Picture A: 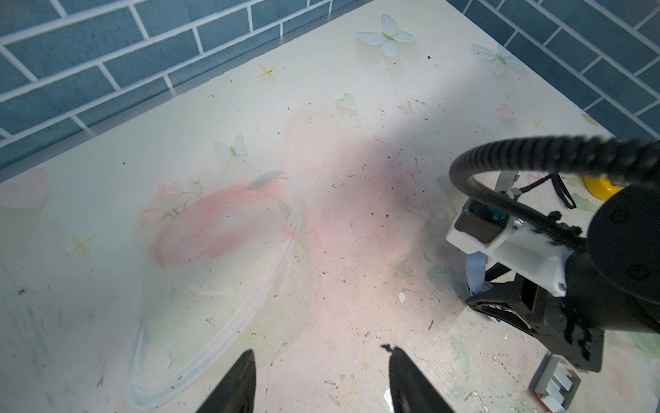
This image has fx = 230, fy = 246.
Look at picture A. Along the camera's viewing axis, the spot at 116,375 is 223 mm out.
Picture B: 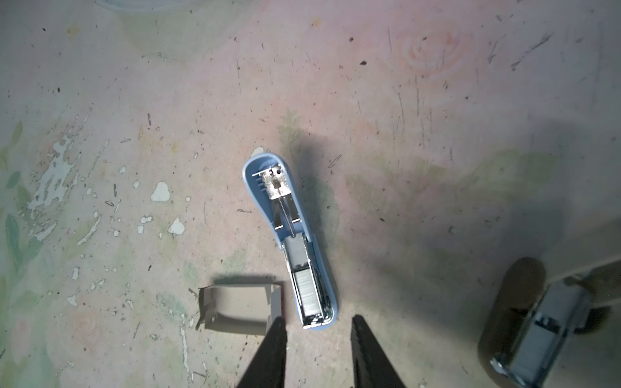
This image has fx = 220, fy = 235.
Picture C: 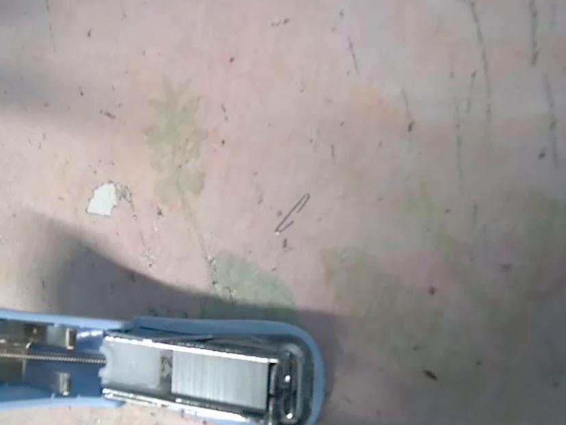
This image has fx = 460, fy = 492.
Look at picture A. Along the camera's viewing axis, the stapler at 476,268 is 239 mm out.
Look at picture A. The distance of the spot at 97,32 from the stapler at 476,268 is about 482 mm.
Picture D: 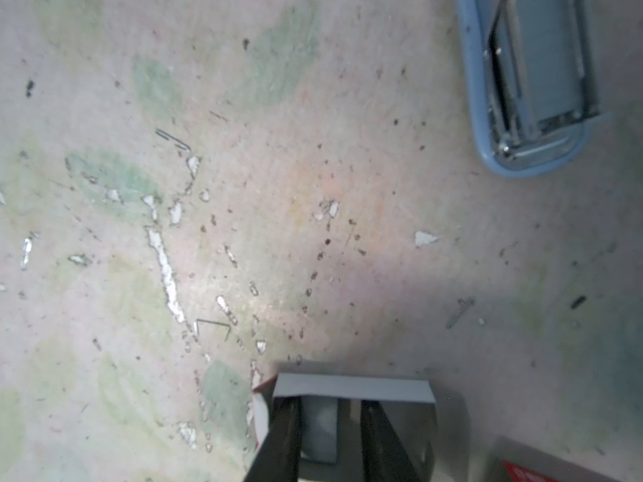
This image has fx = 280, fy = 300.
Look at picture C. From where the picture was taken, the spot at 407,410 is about 115 mm away.
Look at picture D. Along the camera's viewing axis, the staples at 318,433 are 90 mm out.
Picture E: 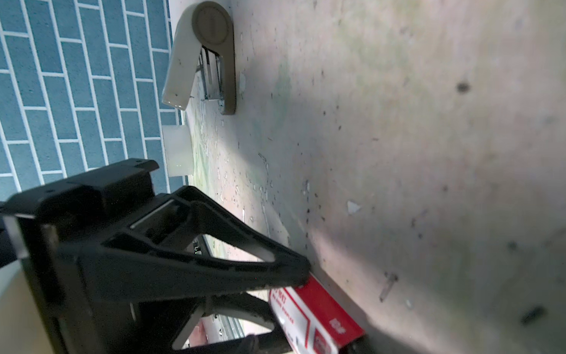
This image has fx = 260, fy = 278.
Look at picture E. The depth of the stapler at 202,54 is 192 mm.
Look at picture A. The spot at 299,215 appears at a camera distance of 303 mm.
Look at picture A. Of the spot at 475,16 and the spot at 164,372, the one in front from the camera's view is the spot at 164,372.
